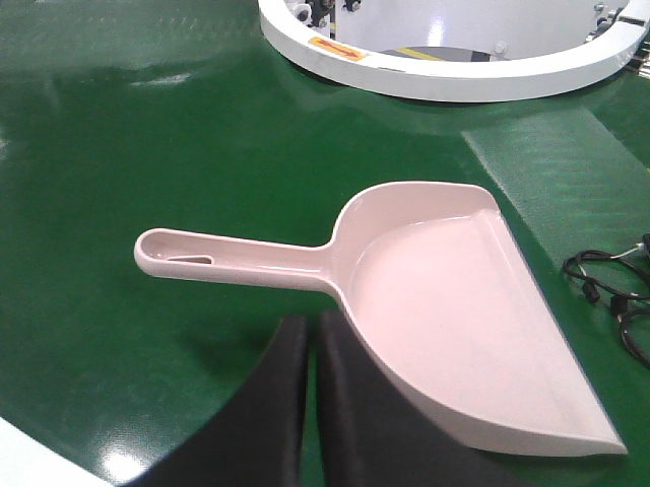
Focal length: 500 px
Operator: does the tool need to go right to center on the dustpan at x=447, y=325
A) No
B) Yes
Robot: B
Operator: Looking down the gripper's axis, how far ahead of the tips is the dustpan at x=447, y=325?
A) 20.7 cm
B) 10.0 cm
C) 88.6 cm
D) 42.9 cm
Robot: A
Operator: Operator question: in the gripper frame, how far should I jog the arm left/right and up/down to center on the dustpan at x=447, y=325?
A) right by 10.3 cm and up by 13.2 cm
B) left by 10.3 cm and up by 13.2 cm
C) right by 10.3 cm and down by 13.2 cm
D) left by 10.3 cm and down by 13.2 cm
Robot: C
